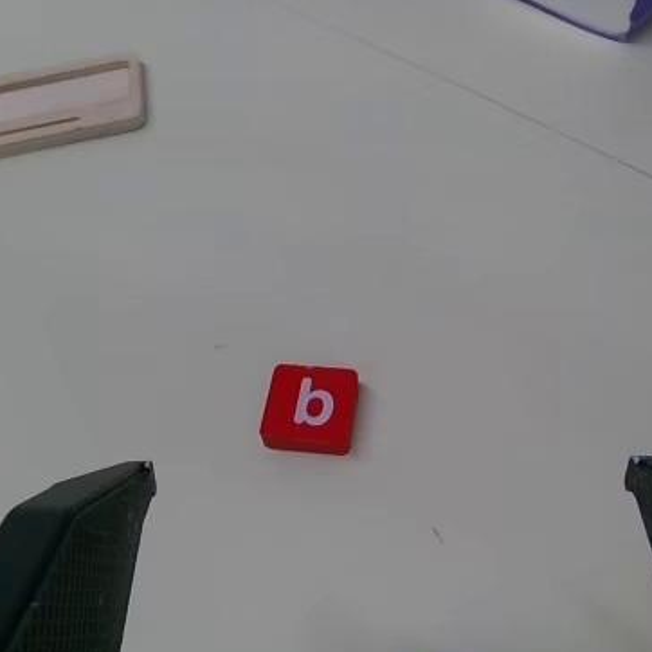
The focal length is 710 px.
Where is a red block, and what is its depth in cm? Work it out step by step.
Location: (312, 404)
Opposite edges: (267, 404), (353, 412)
Size in the image = √((353 - 267)² + (412 - 404)²) = 86 px
True size ≈ 3.1 cm
Depth = focal length × true size / size in the image = 710 × 3.1 / 86 = 25.6 cm
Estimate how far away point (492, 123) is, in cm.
33.7
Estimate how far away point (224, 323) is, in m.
0.288
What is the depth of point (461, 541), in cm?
23.0
